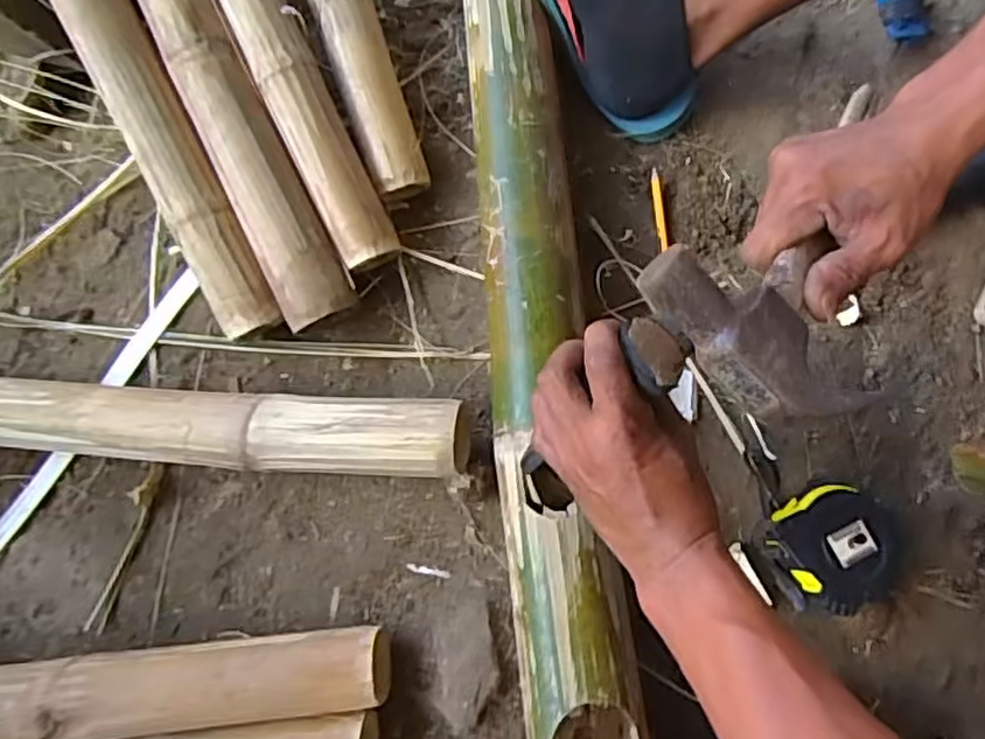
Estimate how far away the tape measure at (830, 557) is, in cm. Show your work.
Edge pixels: (762, 549), (902, 549)
Real size ≈ 9.7 cm
Size in pixels = 902 − 762 = 140 px
Focal length ≈ 730 px
Depth = focal length × real size / size in pixels = 730 × 9.7 / 140 = 50.6 cm
